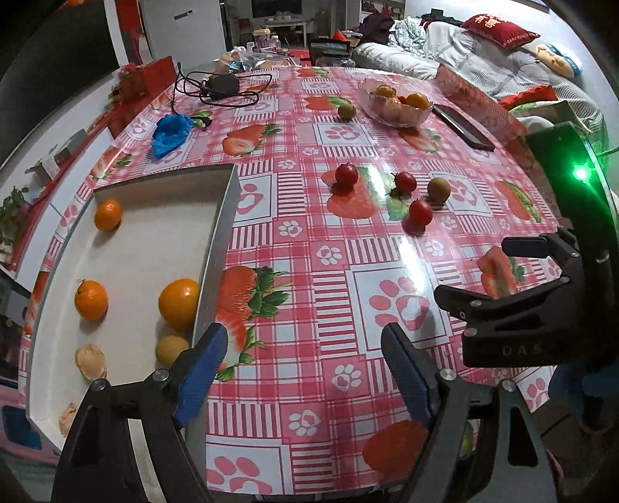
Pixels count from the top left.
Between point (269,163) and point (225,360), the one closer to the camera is point (225,360).
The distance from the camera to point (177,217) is 8.2 inches.
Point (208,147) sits 11.0 inches from the camera.
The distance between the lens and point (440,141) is 11.3 inches.
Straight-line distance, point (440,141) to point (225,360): 15.5 inches.
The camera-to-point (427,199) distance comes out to 8.6 inches.
